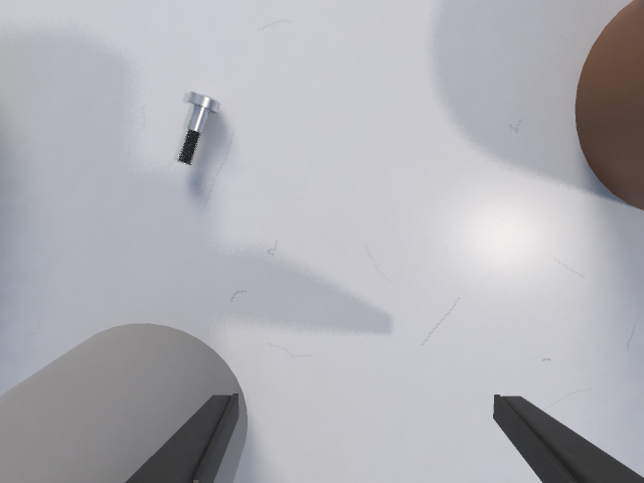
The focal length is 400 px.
the bolt located at column 196, row 124 camera distance (cm) = 12.2
the point at column 212, row 9 camera distance (cm) = 12.5
the point at column 453, row 217 camera distance (cm) = 13.4
the point at column 619, row 181 camera distance (cm) = 12.4
the point at column 91, row 10 camera distance (cm) = 12.5
the point at column 139, row 15 camera distance (cm) = 12.5
the point at column 87, row 217 camera range (cm) = 13.3
viewer distance to the point at column 529, row 61 (cm) = 12.7
